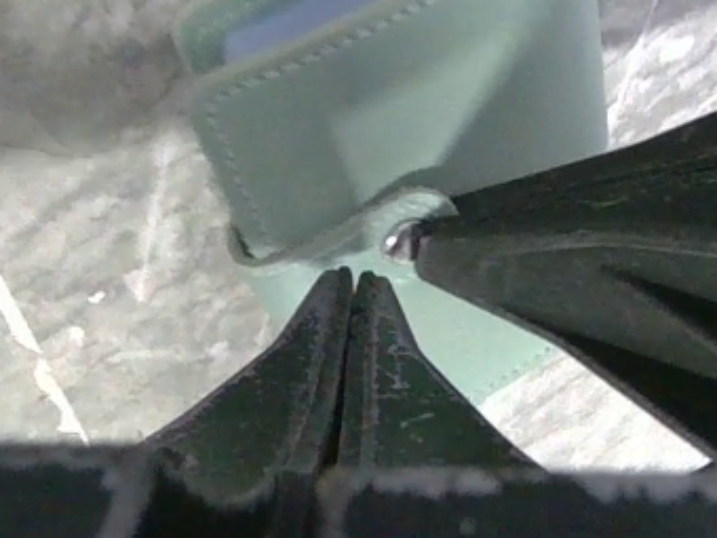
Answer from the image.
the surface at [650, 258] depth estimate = 136 millimeters
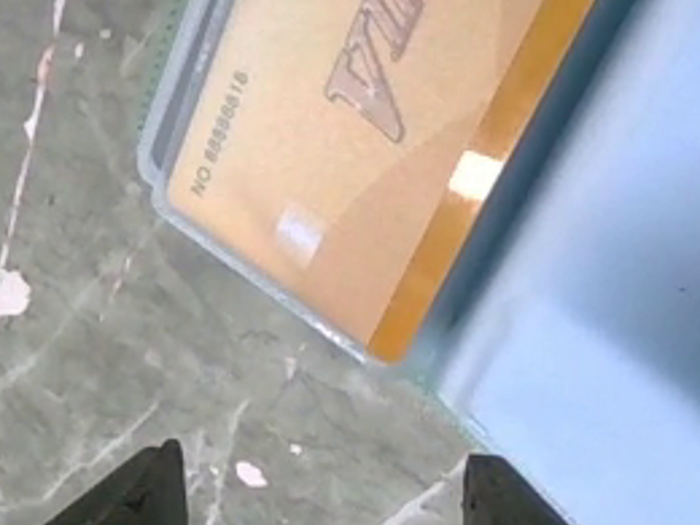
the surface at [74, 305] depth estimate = 270 millimeters
